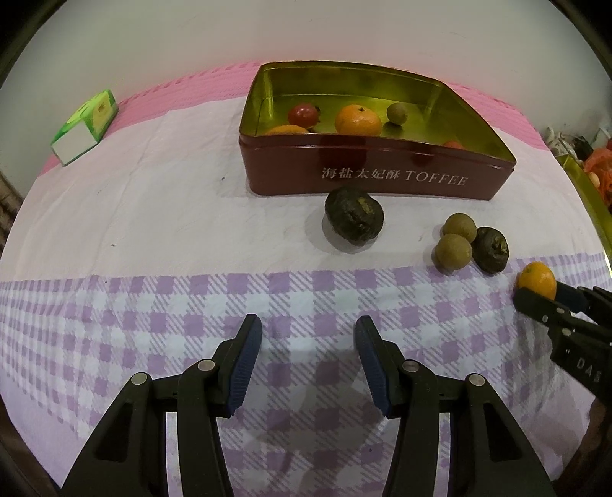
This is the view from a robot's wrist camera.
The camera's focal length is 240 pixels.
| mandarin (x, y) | column 358, row 120 |
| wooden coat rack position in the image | not in view |
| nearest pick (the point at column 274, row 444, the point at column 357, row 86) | the point at column 274, row 444 |
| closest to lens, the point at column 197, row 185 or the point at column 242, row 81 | the point at column 197, row 185 |
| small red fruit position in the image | column 303, row 116 |
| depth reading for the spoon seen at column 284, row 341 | not in view |
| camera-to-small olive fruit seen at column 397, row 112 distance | 201 mm |
